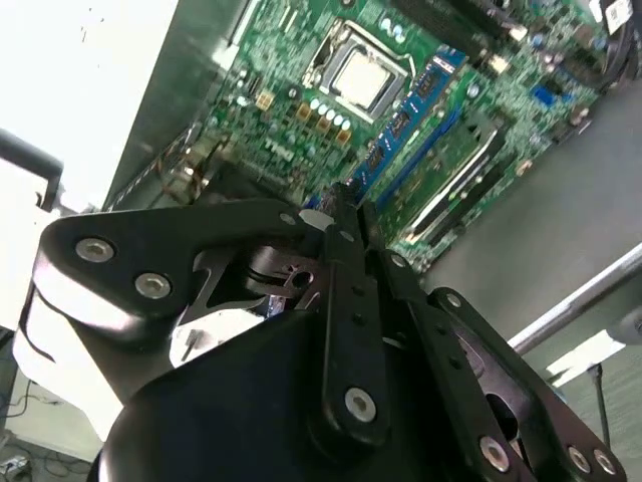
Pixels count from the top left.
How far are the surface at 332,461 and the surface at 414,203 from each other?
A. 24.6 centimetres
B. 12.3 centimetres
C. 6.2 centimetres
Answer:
A.
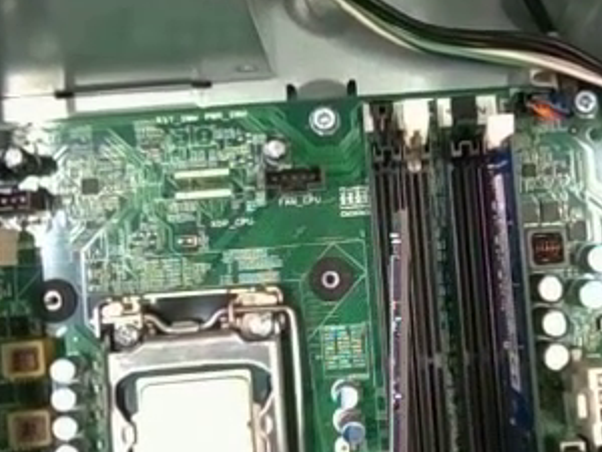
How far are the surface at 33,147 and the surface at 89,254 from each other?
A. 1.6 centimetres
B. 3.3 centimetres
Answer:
B.
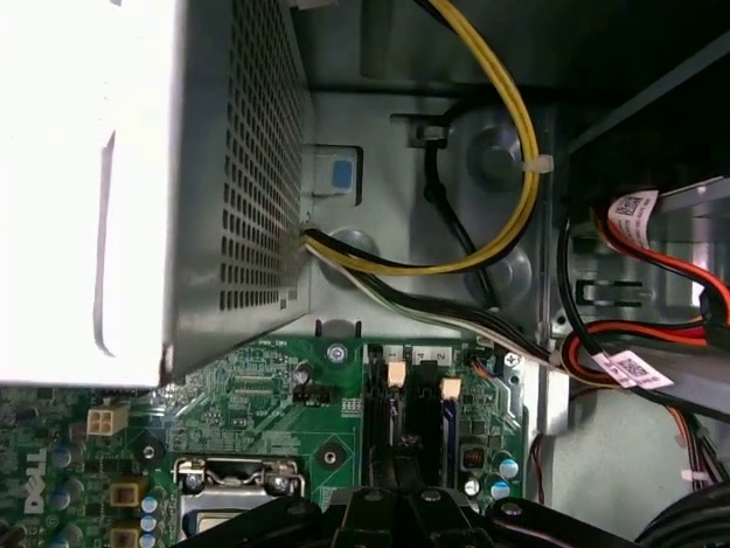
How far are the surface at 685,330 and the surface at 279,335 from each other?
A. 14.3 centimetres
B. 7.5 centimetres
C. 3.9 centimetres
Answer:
A.
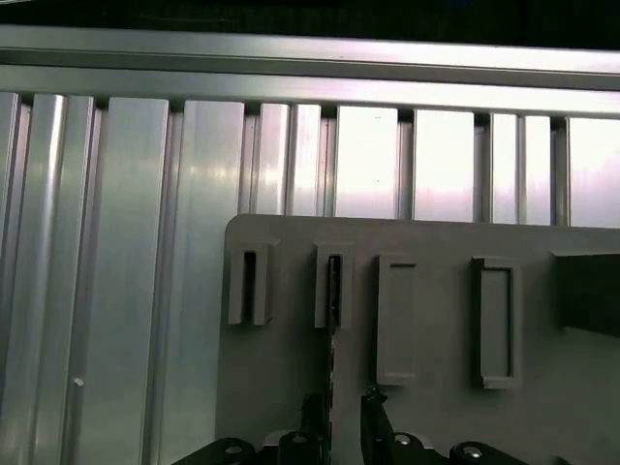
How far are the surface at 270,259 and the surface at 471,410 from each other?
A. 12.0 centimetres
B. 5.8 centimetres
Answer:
A.
